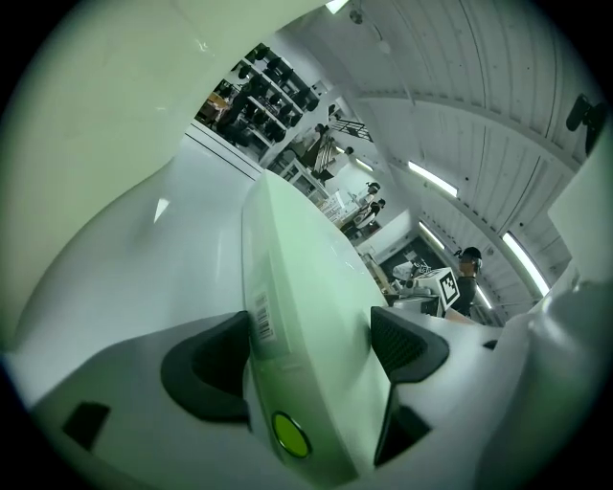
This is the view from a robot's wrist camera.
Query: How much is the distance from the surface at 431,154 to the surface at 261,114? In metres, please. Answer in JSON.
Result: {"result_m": 3.24}
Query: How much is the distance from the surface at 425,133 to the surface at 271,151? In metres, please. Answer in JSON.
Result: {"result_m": 2.98}
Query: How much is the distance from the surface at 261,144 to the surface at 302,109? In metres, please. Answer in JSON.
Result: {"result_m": 1.21}
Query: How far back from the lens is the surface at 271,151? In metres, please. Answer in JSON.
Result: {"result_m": 2.67}
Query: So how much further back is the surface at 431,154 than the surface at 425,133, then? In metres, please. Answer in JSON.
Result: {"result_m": 0.28}
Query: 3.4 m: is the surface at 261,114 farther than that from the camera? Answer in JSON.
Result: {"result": false}
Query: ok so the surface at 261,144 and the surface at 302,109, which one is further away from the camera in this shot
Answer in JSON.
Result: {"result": "surface at 261,144"}
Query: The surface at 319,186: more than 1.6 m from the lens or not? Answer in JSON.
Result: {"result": true}
